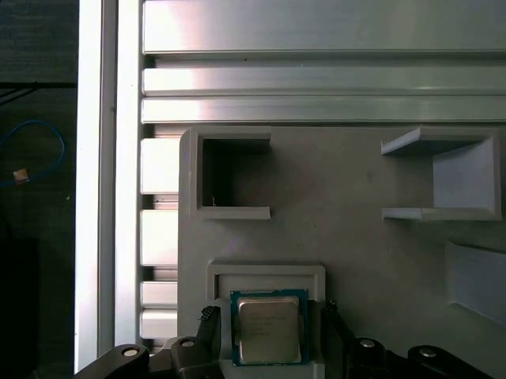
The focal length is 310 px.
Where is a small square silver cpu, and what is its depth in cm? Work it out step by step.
Pixel: (269, 329)
Edge pixels: (238, 330), (299, 329)
Size in the image = sqrt((299 - 238)**2 + (330 - 329)**2) = 61 px
True size ~ 3.0 cm
Distance = focal length * true size / size in the image = 310 * 3.0 / 61 = 15.2 cm
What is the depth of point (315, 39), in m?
0.175
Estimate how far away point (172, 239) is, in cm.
17.4
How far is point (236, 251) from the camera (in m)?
0.166
